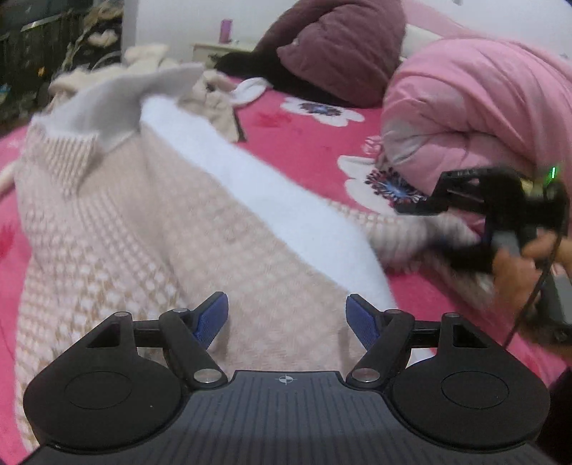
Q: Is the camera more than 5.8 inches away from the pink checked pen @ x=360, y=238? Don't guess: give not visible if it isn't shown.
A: not visible
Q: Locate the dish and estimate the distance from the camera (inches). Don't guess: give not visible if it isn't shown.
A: not visible
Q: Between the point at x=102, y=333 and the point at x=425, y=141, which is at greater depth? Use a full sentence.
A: Between the point at x=102, y=333 and the point at x=425, y=141, the object deeper in the scene is the point at x=425, y=141.
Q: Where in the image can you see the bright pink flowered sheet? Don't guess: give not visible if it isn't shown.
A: x=307, y=143
